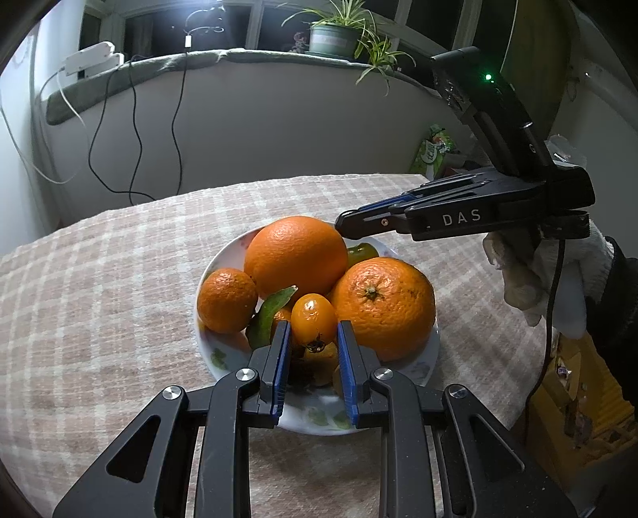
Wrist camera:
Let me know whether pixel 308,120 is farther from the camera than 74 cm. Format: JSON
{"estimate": false}
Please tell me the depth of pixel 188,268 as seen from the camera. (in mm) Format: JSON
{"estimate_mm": 205}
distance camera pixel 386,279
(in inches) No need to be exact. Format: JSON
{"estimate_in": 6}
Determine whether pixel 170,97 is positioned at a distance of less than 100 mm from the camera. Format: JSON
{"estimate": false}
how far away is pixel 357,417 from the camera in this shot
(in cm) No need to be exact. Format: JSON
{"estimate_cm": 7}
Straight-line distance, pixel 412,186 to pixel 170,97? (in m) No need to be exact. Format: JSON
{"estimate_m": 0.52}
